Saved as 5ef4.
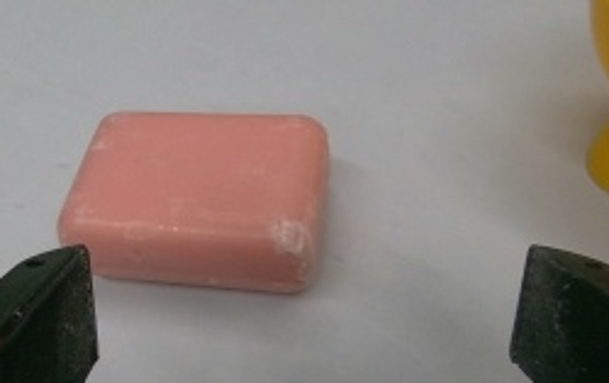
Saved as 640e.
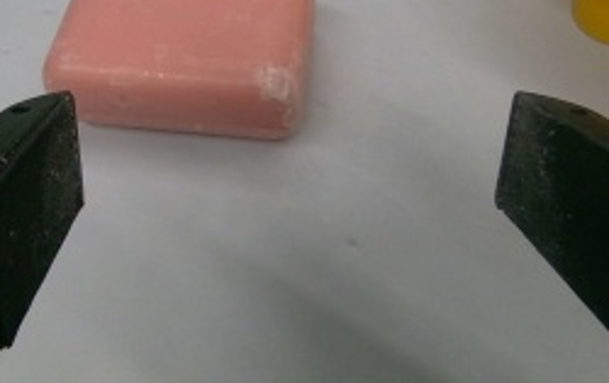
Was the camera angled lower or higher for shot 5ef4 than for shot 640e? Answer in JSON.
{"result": "higher"}
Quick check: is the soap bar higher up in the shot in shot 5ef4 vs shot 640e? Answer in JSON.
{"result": "no"}
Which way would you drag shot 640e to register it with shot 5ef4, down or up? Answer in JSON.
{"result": "down"}
